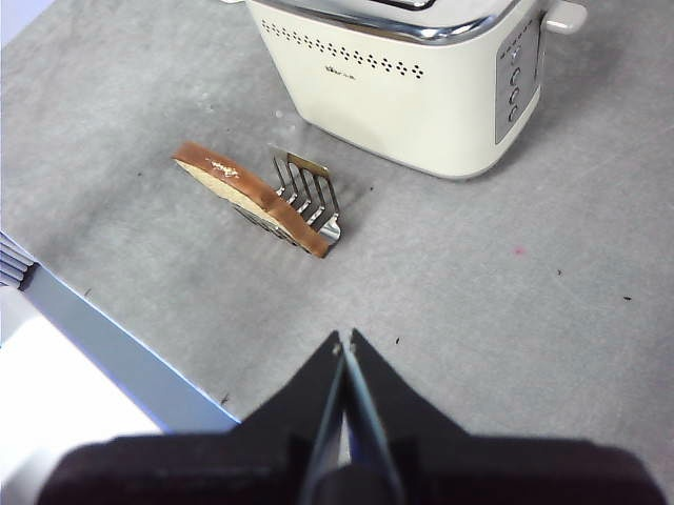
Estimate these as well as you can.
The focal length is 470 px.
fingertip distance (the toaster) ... 0.286 meters.
